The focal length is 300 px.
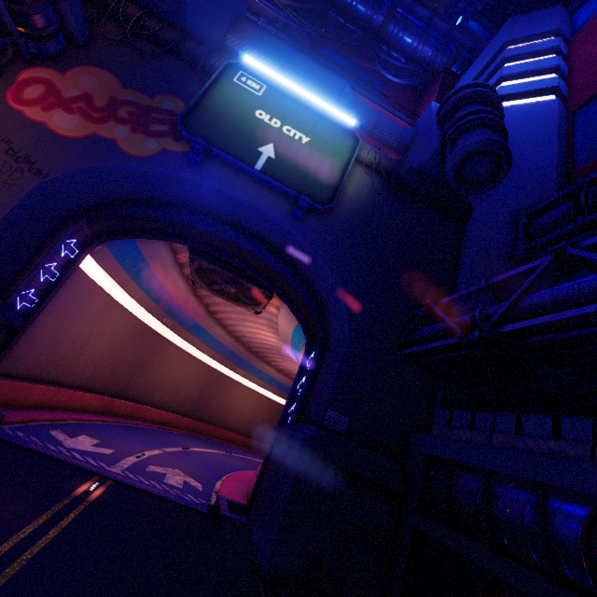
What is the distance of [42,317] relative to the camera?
1550 cm

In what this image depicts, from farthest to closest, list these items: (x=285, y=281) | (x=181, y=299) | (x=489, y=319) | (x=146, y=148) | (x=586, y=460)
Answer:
1. (x=181, y=299)
2. (x=285, y=281)
3. (x=146, y=148)
4. (x=489, y=319)
5. (x=586, y=460)

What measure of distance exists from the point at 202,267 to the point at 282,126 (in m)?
9.11

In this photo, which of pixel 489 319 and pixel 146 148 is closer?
pixel 489 319

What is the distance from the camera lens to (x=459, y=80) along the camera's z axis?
3006 cm

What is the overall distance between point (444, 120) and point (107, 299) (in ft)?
78.6

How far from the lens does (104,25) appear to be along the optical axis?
45.8ft

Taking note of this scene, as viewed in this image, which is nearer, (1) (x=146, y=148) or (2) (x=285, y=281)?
(1) (x=146, y=148)

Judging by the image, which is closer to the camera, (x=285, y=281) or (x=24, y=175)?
(x=24, y=175)

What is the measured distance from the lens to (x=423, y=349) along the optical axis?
38.3 feet

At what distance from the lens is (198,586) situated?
743cm

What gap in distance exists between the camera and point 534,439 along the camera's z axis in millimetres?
7781

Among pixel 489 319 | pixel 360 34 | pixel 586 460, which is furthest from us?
pixel 360 34

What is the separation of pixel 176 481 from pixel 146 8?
23132 mm

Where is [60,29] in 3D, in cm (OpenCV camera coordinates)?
(-981, -1108, 1229)

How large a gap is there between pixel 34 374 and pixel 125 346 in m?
7.78

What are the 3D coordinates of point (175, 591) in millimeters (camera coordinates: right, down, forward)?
(-2830, 6768, 6887)

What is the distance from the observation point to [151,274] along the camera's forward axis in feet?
71.2

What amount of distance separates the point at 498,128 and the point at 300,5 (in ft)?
93.1

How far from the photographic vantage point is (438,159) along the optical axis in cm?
1559

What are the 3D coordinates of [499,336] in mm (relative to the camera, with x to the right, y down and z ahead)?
(6014, 1130, 8930)

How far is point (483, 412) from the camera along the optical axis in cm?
958

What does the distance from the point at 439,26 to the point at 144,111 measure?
35.5 m
